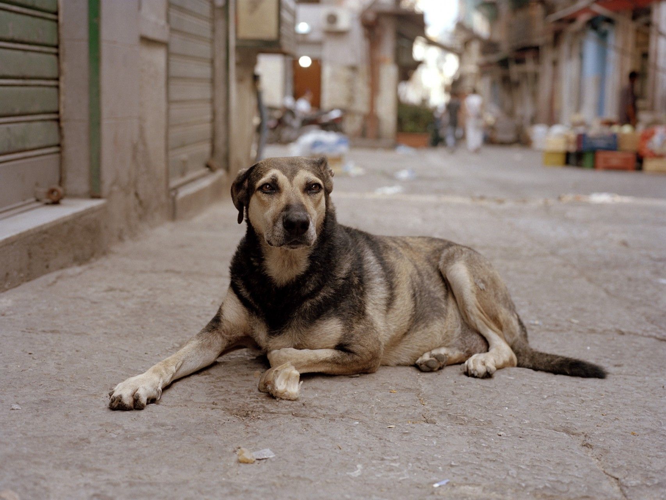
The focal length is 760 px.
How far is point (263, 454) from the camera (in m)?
2.828
